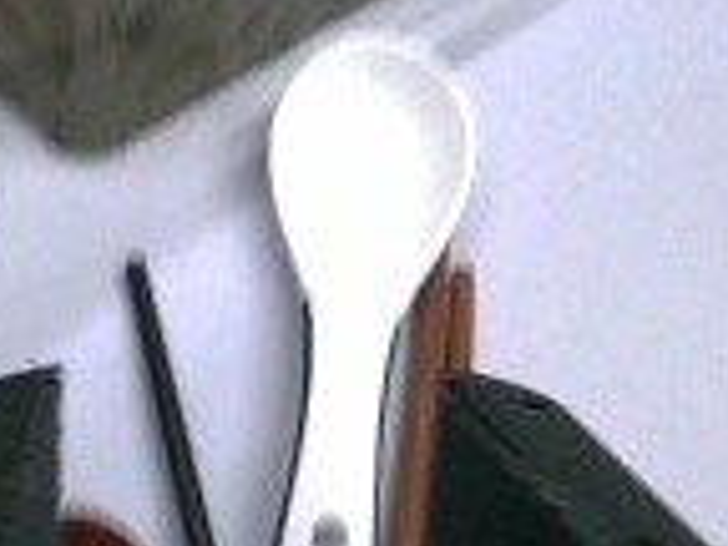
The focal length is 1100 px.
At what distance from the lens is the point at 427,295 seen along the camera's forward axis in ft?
0.75

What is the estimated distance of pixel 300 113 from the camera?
0.771 ft

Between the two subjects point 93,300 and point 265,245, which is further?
point 265,245

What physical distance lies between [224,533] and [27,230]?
7.8cm

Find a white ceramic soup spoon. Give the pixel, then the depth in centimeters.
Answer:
[346,290], 21.2 centimeters

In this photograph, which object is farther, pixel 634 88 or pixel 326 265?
pixel 634 88

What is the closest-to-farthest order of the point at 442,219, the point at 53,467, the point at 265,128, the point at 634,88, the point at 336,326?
the point at 53,467 → the point at 336,326 → the point at 442,219 → the point at 265,128 → the point at 634,88

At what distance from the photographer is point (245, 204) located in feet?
0.78

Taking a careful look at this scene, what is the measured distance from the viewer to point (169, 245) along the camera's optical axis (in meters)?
0.23

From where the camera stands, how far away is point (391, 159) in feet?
0.77

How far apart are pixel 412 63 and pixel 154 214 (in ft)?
0.21

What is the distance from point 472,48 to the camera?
0.29 m

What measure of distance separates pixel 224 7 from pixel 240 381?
8.4 centimetres

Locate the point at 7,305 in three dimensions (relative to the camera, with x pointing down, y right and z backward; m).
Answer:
(0.006, -0.069, -0.206)

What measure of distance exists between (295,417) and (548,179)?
9.3cm

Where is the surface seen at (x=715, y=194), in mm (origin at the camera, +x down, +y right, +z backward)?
(-17, 78, -274)

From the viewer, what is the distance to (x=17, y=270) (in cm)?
21.2

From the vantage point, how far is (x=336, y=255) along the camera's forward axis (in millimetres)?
218
